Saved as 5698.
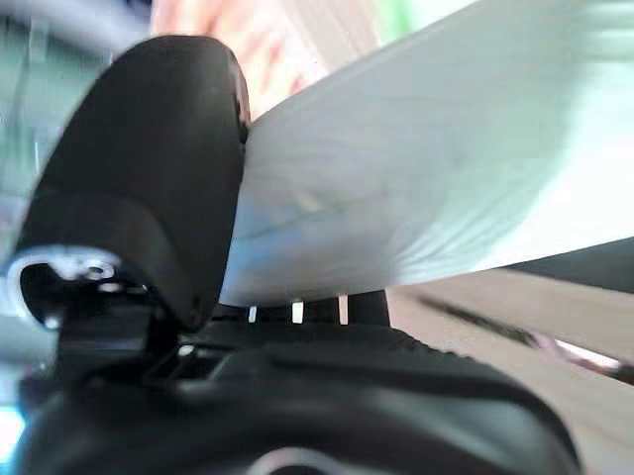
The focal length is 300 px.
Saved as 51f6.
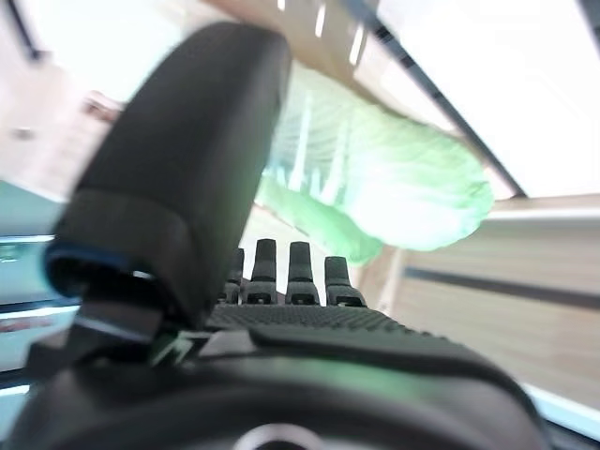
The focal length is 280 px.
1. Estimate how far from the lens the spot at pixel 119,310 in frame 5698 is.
0.055 m
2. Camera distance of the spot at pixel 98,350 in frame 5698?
0.053 m
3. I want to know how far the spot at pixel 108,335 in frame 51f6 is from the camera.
0.050 m
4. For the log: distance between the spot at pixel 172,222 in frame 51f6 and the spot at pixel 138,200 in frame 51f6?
0.008 m
